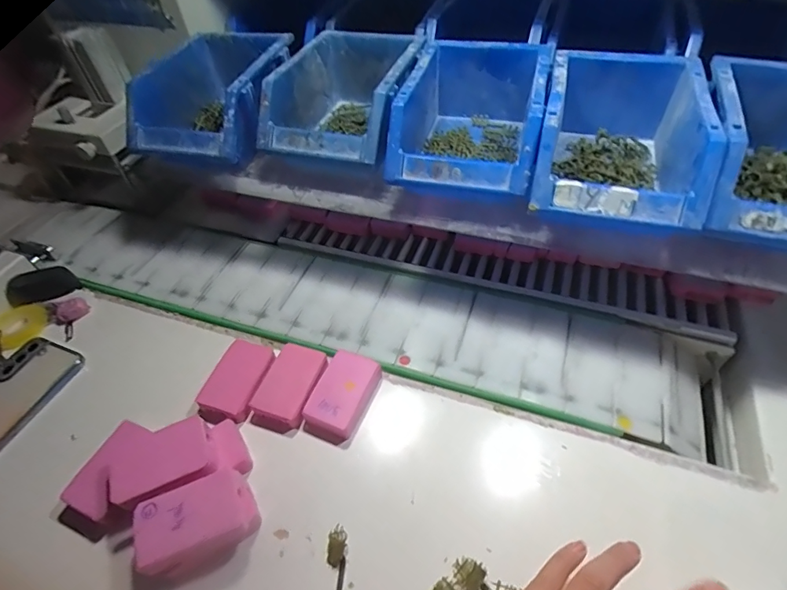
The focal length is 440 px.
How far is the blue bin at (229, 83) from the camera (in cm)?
48.1
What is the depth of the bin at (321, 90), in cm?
45.8
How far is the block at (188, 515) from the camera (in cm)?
32.2
